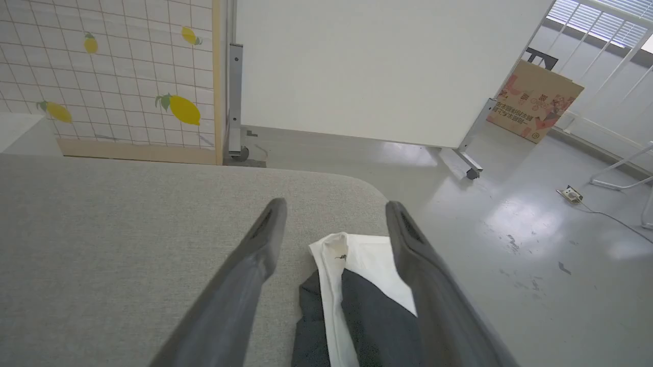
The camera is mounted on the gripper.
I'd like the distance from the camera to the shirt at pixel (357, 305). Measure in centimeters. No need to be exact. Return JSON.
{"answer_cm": 22}
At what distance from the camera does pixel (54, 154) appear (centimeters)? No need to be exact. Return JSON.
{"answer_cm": 71}
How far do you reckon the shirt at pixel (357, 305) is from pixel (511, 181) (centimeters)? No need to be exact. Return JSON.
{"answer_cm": 151}
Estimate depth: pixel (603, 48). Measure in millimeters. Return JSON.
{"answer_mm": 2006}
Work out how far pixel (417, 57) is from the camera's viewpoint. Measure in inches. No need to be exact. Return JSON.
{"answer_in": 39}
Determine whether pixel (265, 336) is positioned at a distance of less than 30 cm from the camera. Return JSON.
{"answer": true}
